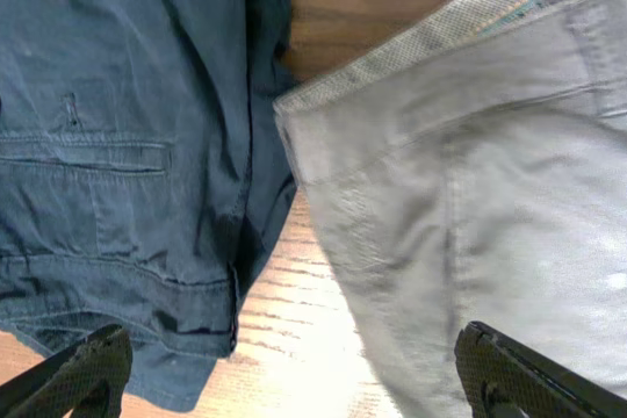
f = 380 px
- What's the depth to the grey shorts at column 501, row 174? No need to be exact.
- Maybe 193 mm.
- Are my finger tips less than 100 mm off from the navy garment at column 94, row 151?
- No
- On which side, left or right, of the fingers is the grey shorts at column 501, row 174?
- Right, that's it.
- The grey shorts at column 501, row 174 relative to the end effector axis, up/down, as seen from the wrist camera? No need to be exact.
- Move 3 mm up.
